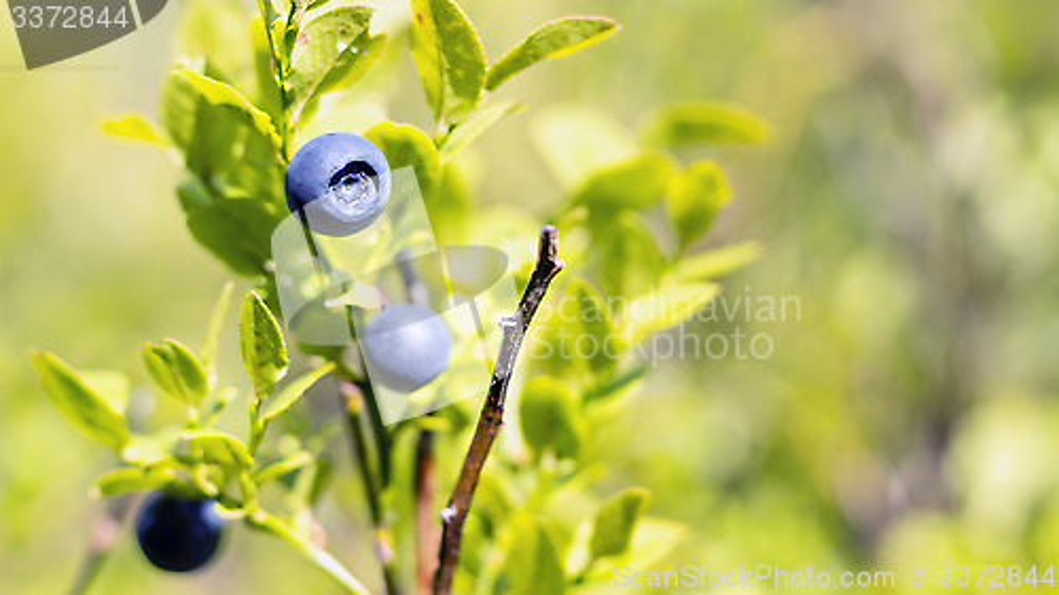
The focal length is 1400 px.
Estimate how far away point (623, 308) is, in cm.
13.1
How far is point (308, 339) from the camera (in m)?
0.112
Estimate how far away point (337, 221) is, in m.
0.104
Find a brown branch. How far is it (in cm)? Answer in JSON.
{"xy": [494, 407], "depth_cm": 10.2}
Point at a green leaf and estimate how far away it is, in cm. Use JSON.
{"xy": [549, 45], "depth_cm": 10.8}
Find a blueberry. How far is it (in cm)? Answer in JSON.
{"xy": [337, 183], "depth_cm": 10.2}
